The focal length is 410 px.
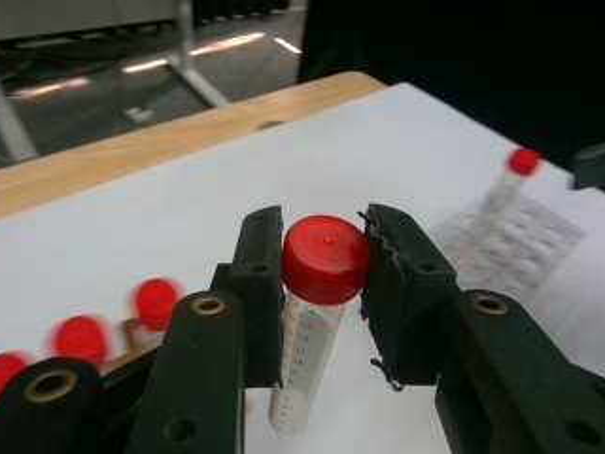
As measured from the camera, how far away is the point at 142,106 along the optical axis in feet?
5.251

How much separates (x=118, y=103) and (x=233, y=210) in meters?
1.453

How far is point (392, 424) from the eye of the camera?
276mm

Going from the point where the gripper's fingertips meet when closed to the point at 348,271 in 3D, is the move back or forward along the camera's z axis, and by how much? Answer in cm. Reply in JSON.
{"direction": "back", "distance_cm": 2.5}

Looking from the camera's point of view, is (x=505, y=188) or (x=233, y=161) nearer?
(x=505, y=188)

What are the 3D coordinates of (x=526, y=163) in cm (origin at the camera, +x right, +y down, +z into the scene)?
(15.8, -4.5, 29.6)

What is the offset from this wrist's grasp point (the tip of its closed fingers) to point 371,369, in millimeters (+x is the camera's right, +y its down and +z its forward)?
(45, 96, 187)

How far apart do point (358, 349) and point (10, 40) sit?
2.123m

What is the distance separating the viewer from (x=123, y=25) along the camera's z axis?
6.524 ft

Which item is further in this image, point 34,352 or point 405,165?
point 405,165

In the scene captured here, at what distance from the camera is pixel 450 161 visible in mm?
514

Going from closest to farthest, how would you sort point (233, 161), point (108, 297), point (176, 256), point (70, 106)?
point (108, 297) < point (176, 256) < point (233, 161) < point (70, 106)

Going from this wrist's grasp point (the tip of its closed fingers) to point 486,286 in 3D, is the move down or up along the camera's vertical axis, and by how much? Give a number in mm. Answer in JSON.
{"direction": "down", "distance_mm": 32}

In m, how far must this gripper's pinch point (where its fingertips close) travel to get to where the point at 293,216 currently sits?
0.290

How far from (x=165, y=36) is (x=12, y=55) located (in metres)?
0.697

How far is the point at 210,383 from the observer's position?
0.168ft

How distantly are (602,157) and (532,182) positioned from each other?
0.279 meters

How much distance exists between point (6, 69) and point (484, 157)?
1.873 m

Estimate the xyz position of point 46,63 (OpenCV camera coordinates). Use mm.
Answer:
(-1106, -707, 1720)

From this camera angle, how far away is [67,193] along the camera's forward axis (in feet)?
1.326

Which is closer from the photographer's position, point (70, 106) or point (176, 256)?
point (176, 256)

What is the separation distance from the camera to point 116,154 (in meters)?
0.459

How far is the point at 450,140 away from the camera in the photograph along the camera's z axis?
1.800 ft

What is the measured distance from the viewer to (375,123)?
1.809ft

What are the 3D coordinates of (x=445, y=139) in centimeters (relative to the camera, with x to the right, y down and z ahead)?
(18.9, -11.7, 55.2)

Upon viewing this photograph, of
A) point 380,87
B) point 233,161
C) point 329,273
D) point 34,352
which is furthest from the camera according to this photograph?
point 380,87

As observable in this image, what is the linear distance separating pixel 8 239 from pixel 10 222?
21mm
